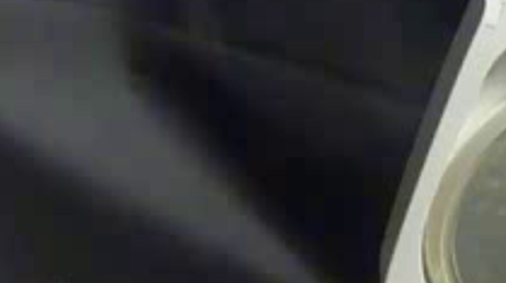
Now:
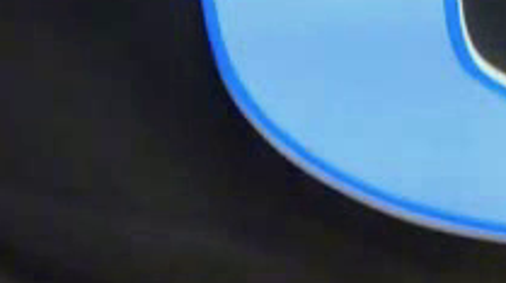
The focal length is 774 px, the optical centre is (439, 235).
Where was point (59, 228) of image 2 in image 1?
[309, 102]
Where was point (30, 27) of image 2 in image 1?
out of view
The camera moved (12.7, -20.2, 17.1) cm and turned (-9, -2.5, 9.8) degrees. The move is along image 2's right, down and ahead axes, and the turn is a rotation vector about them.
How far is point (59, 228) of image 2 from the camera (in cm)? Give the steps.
Match in image 1: (309, 102)
Lens distortion: too large to triangulate
Estimated depth ~ 44.3 cm
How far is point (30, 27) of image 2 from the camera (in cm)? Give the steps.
Match in image 1: out of view, so can't triangulate
Estimated depth ~ 34.6 cm
